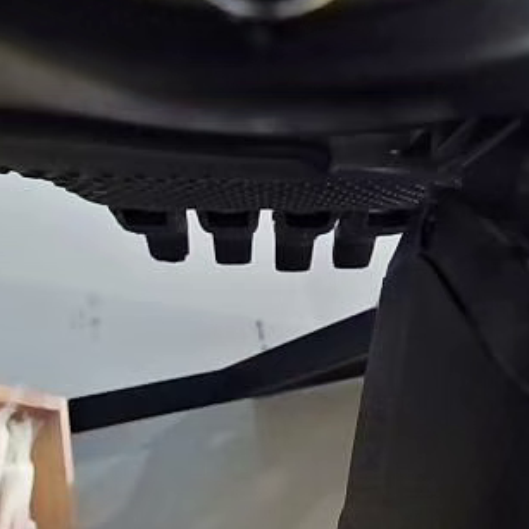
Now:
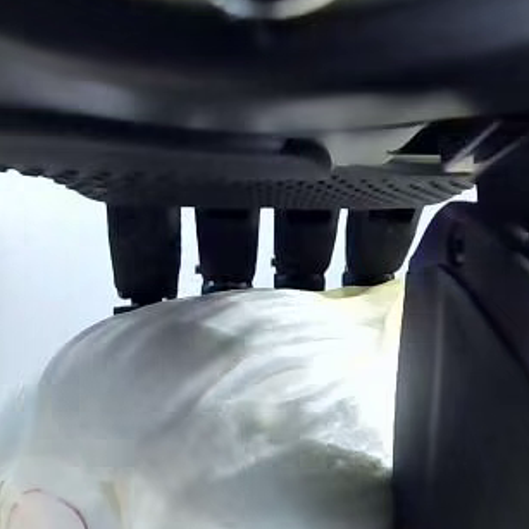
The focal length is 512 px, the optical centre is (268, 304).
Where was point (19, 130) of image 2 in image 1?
on the gripper
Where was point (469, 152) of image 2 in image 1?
moved
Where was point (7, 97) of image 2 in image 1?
on the gripper
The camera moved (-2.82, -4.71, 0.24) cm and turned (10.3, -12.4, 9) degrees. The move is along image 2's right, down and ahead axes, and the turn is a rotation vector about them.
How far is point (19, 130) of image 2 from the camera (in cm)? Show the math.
In image 1: it moves with the camera, so can't triangulate
Depth ≈ 5.4 cm
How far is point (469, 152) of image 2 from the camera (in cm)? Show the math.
In image 1: it moved, so can't triangulate
Depth ≈ 5.8 cm
